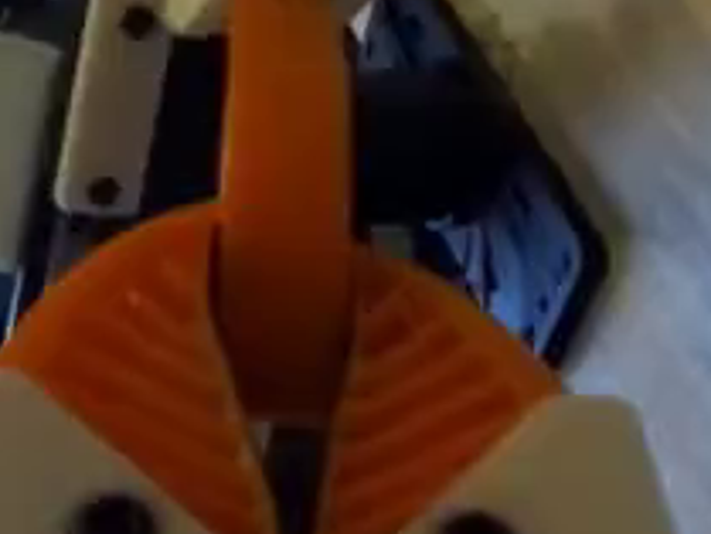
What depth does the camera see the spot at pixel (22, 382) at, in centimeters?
16.0 centimeters

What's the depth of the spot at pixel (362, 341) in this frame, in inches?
7.0 inches

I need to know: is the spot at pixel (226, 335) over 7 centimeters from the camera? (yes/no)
yes

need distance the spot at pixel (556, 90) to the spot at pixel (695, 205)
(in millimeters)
87 millimeters

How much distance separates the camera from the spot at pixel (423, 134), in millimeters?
473 millimeters

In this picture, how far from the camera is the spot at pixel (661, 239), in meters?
0.400 meters

